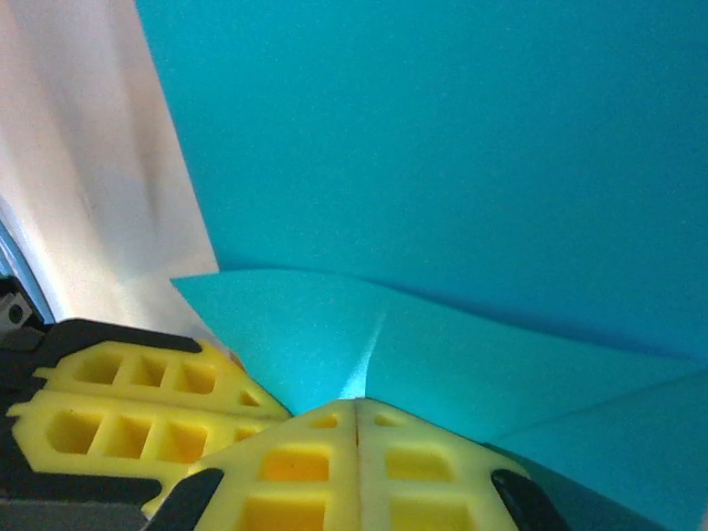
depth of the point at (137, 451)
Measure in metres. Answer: About 0.104 m
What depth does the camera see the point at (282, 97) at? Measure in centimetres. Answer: About 7.3 cm
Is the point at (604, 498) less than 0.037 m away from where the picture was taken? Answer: No
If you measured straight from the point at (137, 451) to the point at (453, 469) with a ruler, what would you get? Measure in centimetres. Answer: About 7.8 cm
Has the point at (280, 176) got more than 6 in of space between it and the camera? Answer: No
